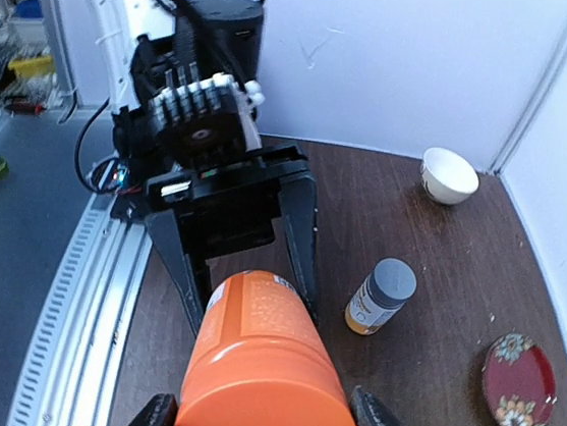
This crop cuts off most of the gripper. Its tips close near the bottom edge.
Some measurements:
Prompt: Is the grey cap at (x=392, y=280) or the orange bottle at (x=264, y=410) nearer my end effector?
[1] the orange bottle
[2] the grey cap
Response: [1] the orange bottle

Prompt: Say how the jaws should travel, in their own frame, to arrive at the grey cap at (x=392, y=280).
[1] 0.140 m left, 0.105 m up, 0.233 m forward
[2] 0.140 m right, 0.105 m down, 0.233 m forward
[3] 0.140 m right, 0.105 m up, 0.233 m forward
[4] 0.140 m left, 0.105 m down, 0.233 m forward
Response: [2] 0.140 m right, 0.105 m down, 0.233 m forward

